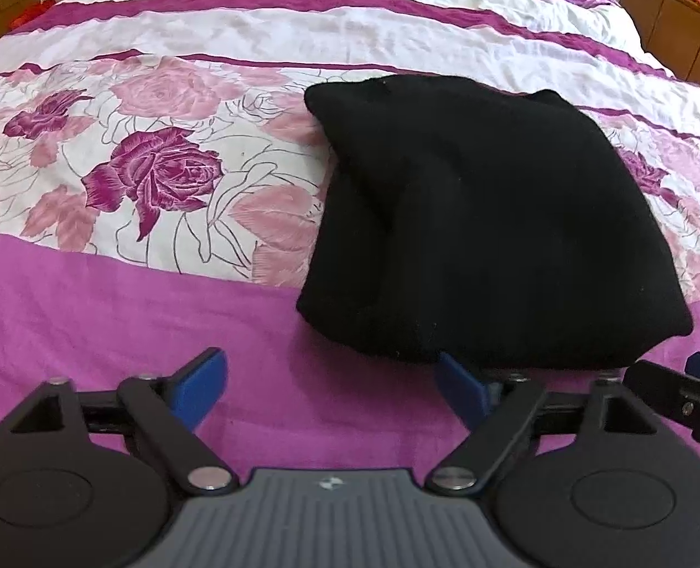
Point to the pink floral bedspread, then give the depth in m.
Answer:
[112, 298], 0.186 m

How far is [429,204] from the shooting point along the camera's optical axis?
6.98 inches

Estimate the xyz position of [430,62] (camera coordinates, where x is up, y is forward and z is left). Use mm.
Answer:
(243, 406, -91)

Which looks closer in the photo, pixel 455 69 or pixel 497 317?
pixel 497 317

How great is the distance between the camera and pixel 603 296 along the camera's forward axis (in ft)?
0.555

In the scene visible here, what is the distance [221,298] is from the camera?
196 mm

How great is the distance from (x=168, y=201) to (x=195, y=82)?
0.166 metres

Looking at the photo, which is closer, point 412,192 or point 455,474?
point 455,474

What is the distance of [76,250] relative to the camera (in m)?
0.197

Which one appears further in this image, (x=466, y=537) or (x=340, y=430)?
(x=340, y=430)

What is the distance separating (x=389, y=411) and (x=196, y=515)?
13.3 centimetres

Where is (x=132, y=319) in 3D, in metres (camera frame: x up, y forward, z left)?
(-0.019, 0.183, 0.106)

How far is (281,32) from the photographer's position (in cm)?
41.6

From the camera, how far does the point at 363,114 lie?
226 mm

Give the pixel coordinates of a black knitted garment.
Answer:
(477, 220)

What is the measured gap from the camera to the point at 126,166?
235 mm

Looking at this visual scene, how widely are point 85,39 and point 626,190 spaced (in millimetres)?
631

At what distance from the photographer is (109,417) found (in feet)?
0.277

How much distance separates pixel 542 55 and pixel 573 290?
1.577ft
